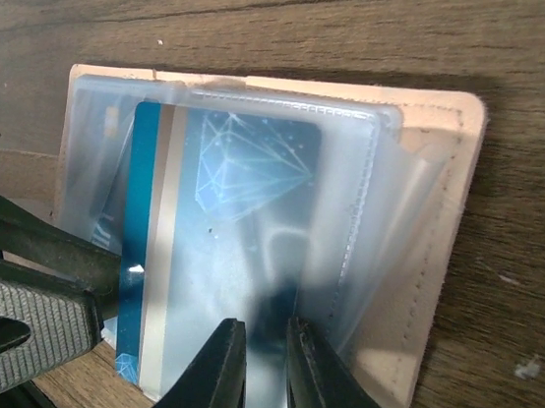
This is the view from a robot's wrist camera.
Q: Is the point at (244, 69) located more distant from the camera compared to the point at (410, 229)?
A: yes
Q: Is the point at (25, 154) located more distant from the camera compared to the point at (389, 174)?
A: yes
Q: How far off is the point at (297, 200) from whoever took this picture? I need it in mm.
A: Somewhere near 87 millimetres.
